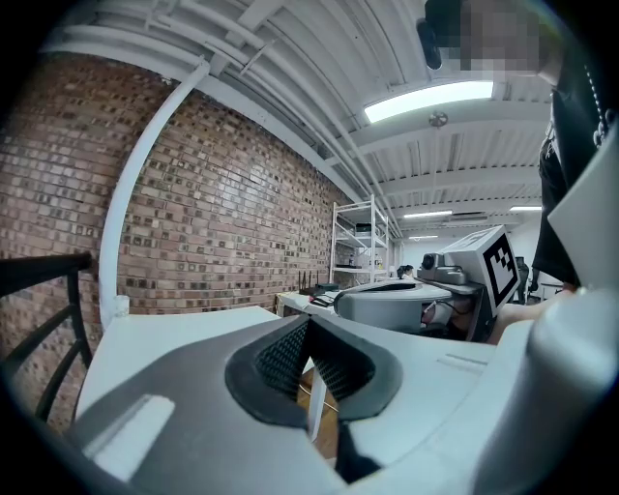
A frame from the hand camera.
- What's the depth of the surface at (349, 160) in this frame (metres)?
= 1.98
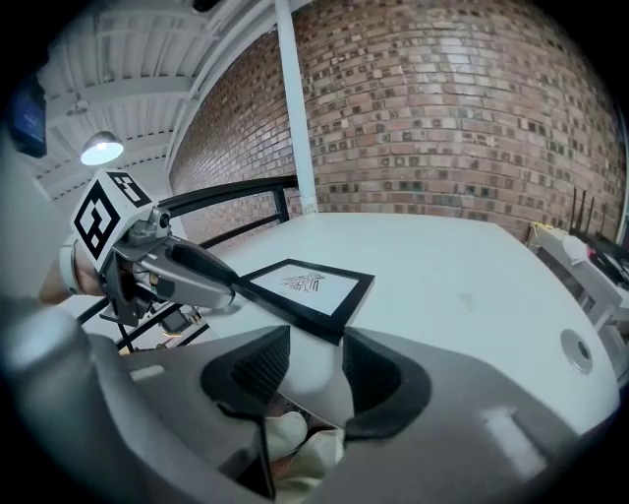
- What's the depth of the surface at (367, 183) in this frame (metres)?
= 0.75
